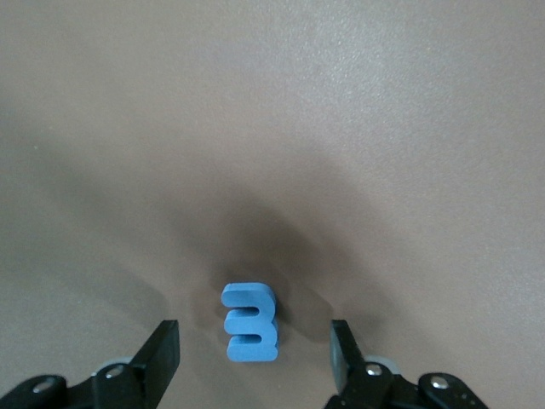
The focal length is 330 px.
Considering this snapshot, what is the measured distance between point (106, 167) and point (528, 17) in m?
0.177

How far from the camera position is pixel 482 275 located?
14.4 centimetres

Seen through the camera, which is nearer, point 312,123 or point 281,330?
point 312,123

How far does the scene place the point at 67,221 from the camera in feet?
0.490

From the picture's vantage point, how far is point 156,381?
0.126 metres

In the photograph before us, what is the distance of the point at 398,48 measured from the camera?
12.7 centimetres

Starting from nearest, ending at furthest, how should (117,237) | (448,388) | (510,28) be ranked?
(448,388) < (510,28) < (117,237)

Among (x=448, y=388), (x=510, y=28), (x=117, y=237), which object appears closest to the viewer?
(x=448, y=388)

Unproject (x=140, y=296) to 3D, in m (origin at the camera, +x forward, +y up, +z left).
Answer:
(0.155, -0.041, 0.064)

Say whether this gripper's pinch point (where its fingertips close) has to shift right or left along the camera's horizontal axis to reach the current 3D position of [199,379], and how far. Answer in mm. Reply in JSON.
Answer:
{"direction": "left", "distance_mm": 27}

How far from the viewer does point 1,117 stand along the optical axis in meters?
0.141

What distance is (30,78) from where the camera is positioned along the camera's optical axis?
0.451 ft

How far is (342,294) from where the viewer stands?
14.9cm

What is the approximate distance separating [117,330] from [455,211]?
16.4 cm

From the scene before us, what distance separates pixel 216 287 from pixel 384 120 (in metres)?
0.103

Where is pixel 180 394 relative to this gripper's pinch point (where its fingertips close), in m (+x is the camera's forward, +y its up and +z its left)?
(0.001, -0.031, 0.038)

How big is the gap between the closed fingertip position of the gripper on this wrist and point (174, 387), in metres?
0.049

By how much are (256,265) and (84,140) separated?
92 mm

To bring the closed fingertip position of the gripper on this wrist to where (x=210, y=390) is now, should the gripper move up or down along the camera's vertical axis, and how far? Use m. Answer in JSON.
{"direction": "down", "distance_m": 0.029}

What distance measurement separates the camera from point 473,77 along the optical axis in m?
0.128

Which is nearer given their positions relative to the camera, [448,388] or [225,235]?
[448,388]

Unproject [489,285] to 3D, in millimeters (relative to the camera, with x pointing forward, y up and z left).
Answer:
(144, -34, -95)

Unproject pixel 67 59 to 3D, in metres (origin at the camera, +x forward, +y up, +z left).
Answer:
(0.135, 0.061, 0.086)

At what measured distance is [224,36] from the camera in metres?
0.130

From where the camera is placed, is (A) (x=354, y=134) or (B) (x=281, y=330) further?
(B) (x=281, y=330)

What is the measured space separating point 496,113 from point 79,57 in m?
0.170

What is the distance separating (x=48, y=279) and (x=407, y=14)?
0.194 m
